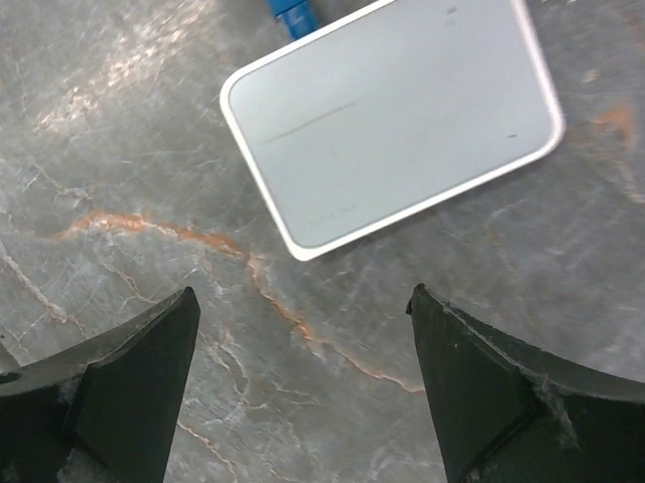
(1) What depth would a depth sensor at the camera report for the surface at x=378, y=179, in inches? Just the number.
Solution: 6.0
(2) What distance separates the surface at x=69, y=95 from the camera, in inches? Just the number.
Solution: 6.5
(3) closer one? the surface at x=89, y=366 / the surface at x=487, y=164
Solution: surface at x=89, y=366
